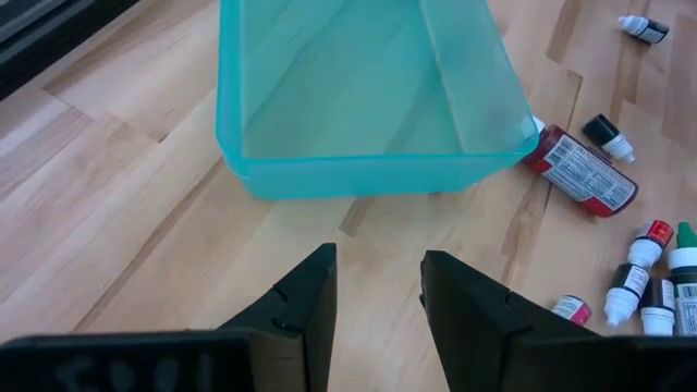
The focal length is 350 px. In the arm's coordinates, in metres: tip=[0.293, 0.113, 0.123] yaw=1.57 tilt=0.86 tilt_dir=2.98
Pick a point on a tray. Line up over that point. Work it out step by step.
Tray: pixel (359, 99)
Going straight down, the gripper lands at: (333, 323)
Gap right in the picture ≈ 0.016 m
Gap up in the picture ≈ 0.168 m
Picture right, in the arm's axes = (cos(yaw), sin(yaw)) = (cos(1.57), sin(1.57)) = (0.001, 1.000)
Picture up, in the arm's axes = (-sin(yaw), cos(yaw)) = (-1.000, 0.001)
Move = gap right × picture right + gap up × picture up = 0.016 × (0.001, 1.000) + 0.168 × (-1.000, 0.001) = (-0.168, 0.016) m
Target = tip + move = (0.293, 0.113) + (-0.168, 0.016) = (0.125, 0.129) m
Length of the move = √((-0.168)² + 0.016²) = 0.169 m
Already lined up (within 0.02 m)? 0.169 ≥ 0.02, so no
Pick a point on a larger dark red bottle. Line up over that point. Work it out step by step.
Larger dark red bottle: pixel (583, 172)
Going straight down, the gripper lands at: (333, 323)
Gap right in the picture ≈ 0.177 m
Gap up in the picture ≈ 0.103 m
Picture right, in the arm's axes = (cos(yaw), sin(yaw)) = (cos(1.57), sin(1.57)) = (0.001, 1.000)
Picture up, in the arm's axes = (-sin(yaw), cos(yaw)) = (-1.000, 0.001)
Move = gap right × picture right + gap up × picture up = 0.177 × (0.001, 1.000) + 0.103 × (-1.000, 0.001) = (-0.103, 0.177) m
Target = tip + move = (0.293, 0.113) + (-0.103, 0.177) = (0.190, 0.290) m
Length of the move = √((-0.103)² + 0.177²) = 0.205 m
Already lined up (within 0.02 m)? 0.205 ≥ 0.02, so no
